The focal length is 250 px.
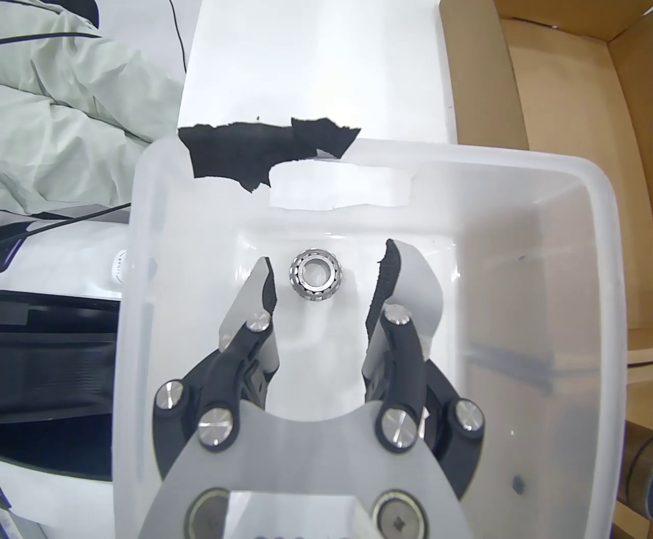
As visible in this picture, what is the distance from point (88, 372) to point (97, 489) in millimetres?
202

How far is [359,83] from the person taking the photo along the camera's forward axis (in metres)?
0.203

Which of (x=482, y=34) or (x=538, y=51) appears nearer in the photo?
(x=482, y=34)

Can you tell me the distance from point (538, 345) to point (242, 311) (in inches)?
5.68

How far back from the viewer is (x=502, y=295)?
0.468 ft

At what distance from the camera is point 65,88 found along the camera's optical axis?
32.3 cm

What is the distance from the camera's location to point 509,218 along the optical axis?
0.442 feet

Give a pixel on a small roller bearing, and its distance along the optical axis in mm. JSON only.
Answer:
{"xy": [316, 276], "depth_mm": 176}

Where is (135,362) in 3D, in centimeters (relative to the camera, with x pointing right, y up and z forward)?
(-6.3, -3.5, 8.1)

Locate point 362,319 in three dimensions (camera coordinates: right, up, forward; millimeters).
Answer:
(31, -44, 178)

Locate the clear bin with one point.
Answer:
[602,219]

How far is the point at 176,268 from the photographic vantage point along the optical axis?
0.113 metres

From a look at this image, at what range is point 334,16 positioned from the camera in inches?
8.36

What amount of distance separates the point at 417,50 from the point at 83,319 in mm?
730

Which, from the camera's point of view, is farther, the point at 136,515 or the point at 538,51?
the point at 538,51

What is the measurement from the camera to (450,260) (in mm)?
183

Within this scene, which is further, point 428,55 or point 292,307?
point 428,55

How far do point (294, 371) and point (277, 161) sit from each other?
5.51 inches

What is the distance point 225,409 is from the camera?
2.35 inches
